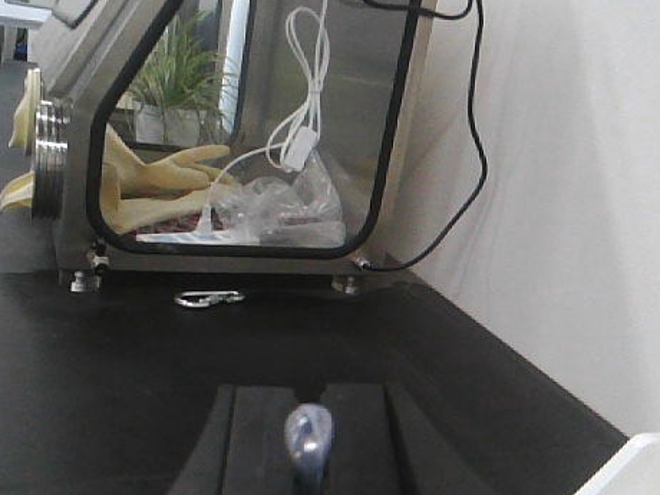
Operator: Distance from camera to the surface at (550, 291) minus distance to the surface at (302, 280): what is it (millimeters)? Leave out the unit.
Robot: -144
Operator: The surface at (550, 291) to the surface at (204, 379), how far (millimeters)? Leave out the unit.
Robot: 433
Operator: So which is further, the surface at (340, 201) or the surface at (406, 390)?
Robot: surface at (340, 201)
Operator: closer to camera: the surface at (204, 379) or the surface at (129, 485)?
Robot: surface at (129, 485)
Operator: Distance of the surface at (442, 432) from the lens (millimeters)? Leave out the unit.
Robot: 711
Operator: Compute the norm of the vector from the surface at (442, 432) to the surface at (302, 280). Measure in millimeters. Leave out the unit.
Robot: 370
